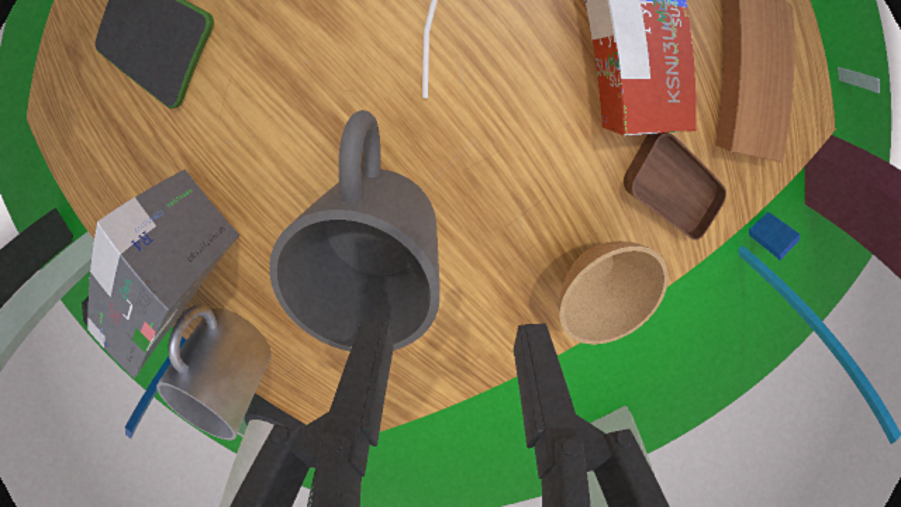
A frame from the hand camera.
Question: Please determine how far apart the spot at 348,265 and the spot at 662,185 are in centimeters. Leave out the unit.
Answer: 23.5

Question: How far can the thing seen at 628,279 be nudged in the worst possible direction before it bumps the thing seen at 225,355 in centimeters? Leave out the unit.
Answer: 26.5

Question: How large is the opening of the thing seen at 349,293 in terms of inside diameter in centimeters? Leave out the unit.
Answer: 7.7

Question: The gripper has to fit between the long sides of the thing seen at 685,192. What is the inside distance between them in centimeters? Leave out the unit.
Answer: 4.9

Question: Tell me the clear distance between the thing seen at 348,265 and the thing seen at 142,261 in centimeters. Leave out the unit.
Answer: 7.3

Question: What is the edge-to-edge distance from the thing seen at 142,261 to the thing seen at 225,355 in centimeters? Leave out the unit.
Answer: 0.5

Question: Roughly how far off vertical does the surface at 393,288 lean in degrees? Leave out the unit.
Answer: 3

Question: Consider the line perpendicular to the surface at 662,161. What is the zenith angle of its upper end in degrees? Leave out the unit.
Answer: 0

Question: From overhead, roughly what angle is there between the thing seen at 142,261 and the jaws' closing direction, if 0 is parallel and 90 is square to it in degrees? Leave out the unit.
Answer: 35

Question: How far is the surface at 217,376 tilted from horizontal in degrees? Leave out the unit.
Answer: 90

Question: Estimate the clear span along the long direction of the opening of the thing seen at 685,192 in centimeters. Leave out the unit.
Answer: 9.3

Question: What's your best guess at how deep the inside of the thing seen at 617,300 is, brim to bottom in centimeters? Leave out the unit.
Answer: 4.1

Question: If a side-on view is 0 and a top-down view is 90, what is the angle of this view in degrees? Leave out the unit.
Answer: 59

